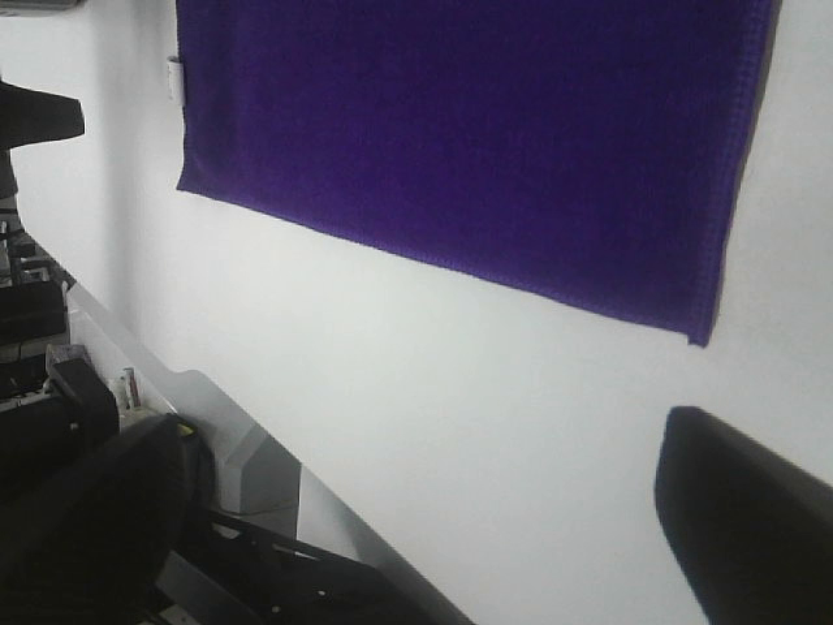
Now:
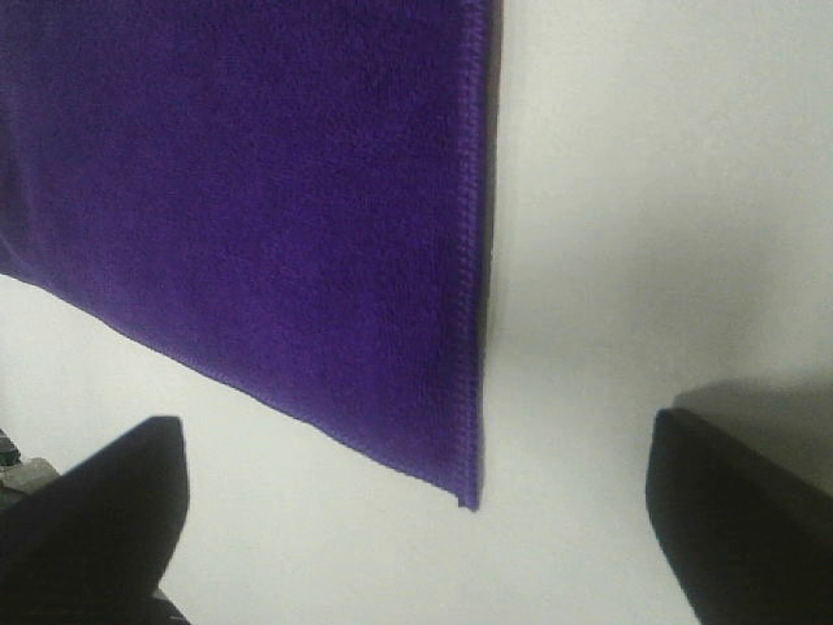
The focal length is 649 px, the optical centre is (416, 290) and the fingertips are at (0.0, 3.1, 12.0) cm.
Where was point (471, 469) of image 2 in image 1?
[708, 310]
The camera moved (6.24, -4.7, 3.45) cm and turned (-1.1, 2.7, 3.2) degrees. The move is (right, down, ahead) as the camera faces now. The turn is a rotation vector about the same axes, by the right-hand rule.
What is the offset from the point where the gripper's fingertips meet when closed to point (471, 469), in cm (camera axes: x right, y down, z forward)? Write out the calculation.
Match in image 1: (708, 310)
Lens distortion: small
Without the rotation = (708, 310) rotated by (1.1, -2.7, -3.2) degrees = (672, 282)
Disparity in x = 672 - 471 = 201 px
Pixels from centre = 672 - 416 = 256 px
Depth = (focal length * move right - pixels from centre * move ahead) / disparity = (649 * 6.24 - 256 * 3.45) / 201 = (4049.76 - 883.2) / 201 = 3166.56 / 201 = 15.8 cm
Right of the camera = (x - centre x) * depth / focal length = (471 - 416) * 15.8 / 649 = 1.3 cm
Down from the camera = (y - centre y) * depth / focal length = (469 - 290) * 15.8 / 649 = 4.4 cm
Offset = (right, down, depth) - fingertips = (1.3, 4.4, 15.8) - (0.0, 3.1, 12.0) = (1.3, 1.3, 3.8) cm
Between the fingers? no
